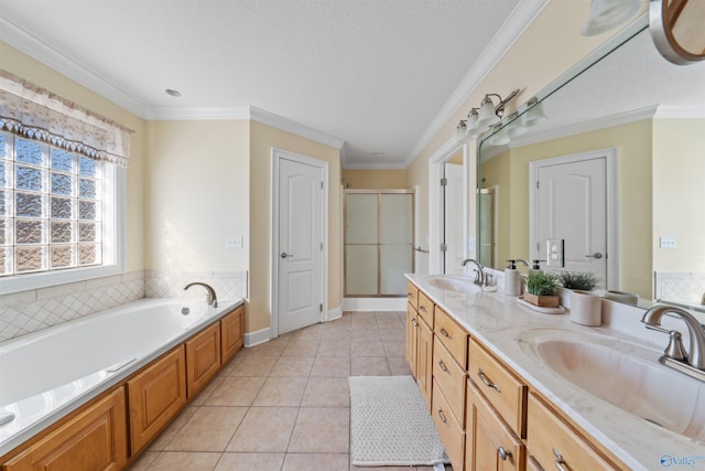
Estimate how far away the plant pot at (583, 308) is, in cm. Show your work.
Edge pixels: (586, 291), (586, 326)
Actual span ~ 13.6 cm
Span in the image = 326 - 291 = 35 px
Focal length ~ 250 px
Distance = focal length * actual span / span in the image = 250 * 13.6 / 35 = 97.1 cm
